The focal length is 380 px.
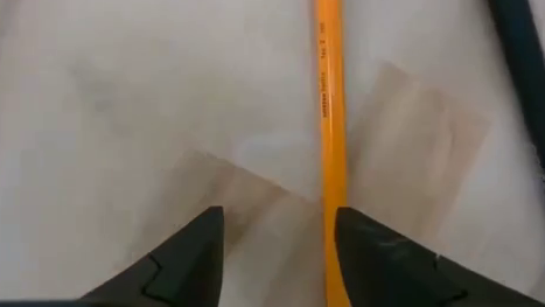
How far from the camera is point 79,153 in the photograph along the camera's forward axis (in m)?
0.099

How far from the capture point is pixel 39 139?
0.097 meters

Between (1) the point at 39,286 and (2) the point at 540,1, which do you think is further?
(2) the point at 540,1

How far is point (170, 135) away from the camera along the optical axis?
104 millimetres

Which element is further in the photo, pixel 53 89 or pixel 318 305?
pixel 318 305

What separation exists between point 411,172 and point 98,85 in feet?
0.316

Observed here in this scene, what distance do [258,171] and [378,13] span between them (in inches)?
2.32

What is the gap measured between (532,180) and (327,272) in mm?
77

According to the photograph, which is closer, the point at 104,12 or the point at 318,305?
the point at 104,12

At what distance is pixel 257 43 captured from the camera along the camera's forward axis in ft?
0.353

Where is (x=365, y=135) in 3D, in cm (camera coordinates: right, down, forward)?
(2.8, -0.5, 11.7)

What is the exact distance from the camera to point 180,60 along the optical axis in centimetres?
10.3

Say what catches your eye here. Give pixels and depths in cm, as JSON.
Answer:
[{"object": "orange pencil", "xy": [329, 144], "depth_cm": 11.2}]

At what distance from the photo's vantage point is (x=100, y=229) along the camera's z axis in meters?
0.102

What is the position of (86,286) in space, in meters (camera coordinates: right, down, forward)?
(-0.053, 0.038, 0.103)

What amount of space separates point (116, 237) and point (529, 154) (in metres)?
0.134

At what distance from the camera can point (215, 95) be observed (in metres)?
0.106

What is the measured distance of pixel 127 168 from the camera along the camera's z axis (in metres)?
0.103
